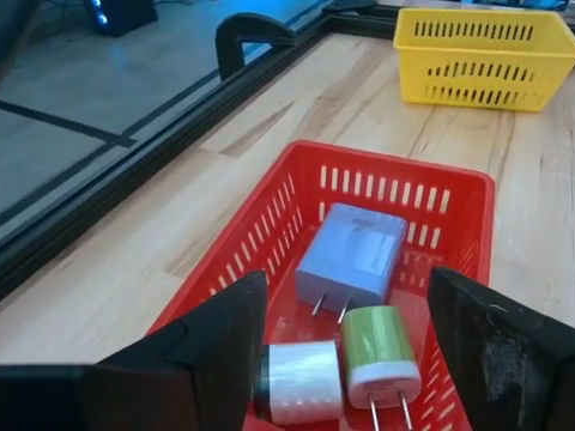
Prompt: distance camera the spot at (468, 242)
Response: around 187 millimetres

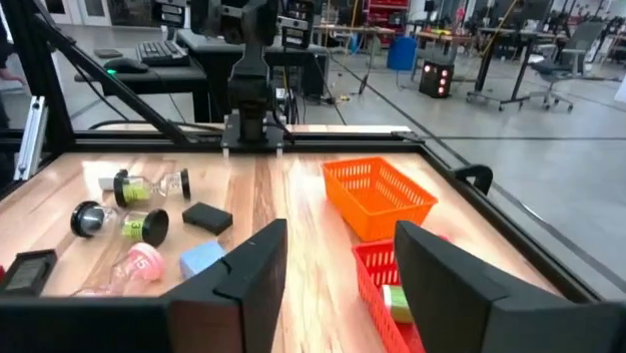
Prompt: distance camera the spot at (305, 36)
Response: around 428 millimetres

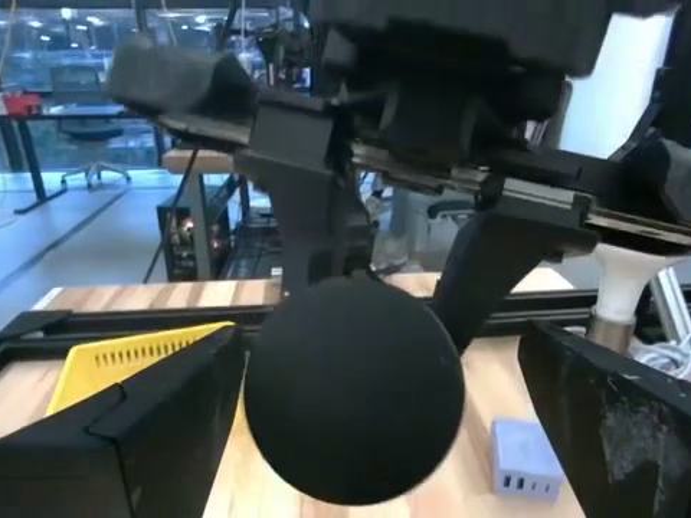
Prompt: distance camera the spot at (2, 413)
Response: around 437 millimetres

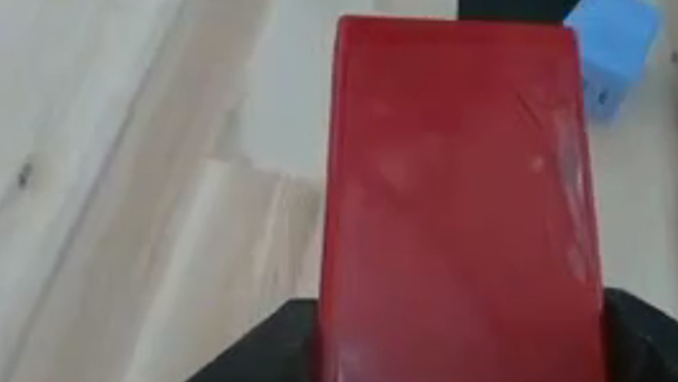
Prompt: distance camera the spot at (98, 31)
Response: around 340 millimetres

